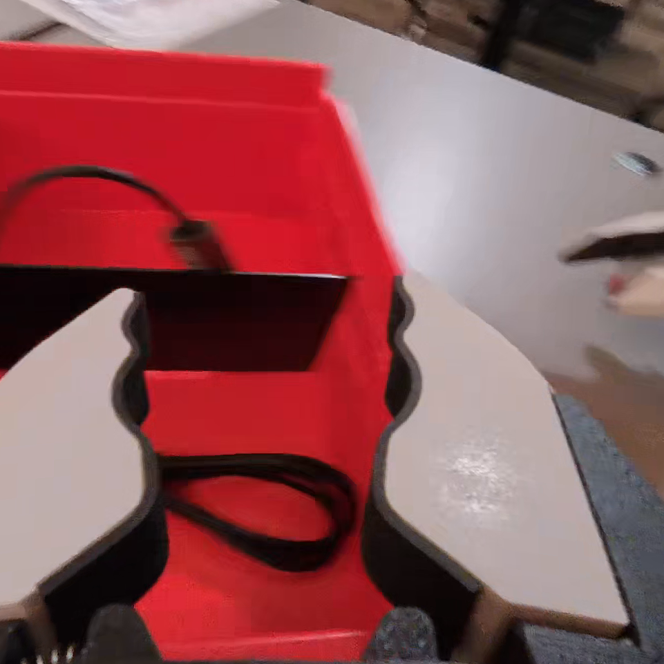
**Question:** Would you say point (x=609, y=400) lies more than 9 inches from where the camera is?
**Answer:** Yes

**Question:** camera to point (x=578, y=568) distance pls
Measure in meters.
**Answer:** 0.07 meters

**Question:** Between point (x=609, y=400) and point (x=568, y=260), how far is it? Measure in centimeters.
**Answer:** 8 centimeters

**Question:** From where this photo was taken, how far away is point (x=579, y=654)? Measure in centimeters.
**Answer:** 6 centimeters

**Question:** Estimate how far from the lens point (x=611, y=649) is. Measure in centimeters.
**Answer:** 6 centimeters

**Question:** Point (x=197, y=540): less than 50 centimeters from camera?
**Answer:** Yes

